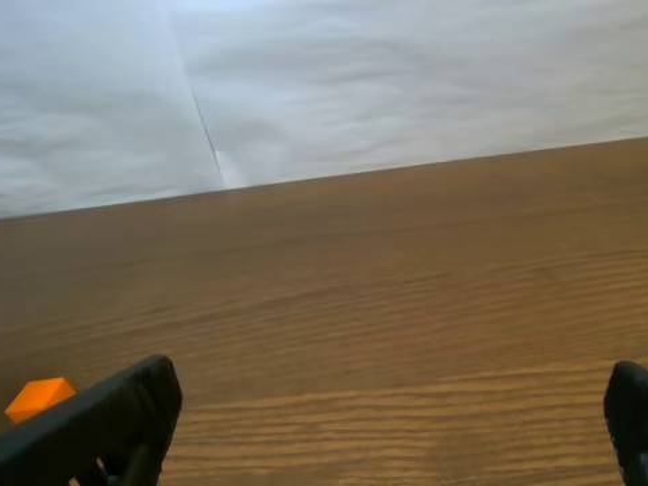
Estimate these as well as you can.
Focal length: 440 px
Could you work out how far sideways the hand must move to line up with the orange cube at pixel (39, 397)? [centimetres] left by 24.9 cm
I'd like the distance from the camera to the orange cube at pixel (39, 397). [centimetres] about 30.7 cm
